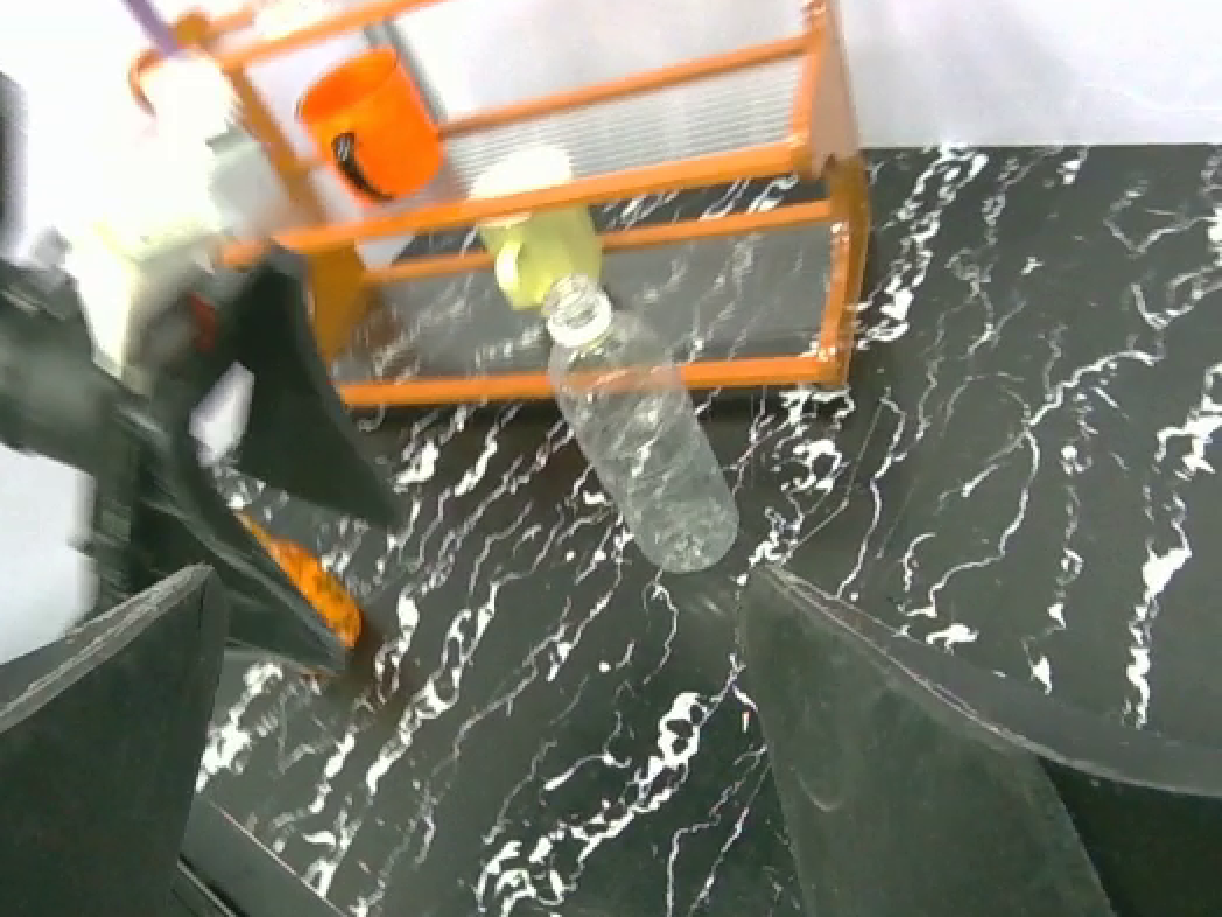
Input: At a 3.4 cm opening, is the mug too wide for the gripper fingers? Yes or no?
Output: Yes
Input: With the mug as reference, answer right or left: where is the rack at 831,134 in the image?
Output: Right
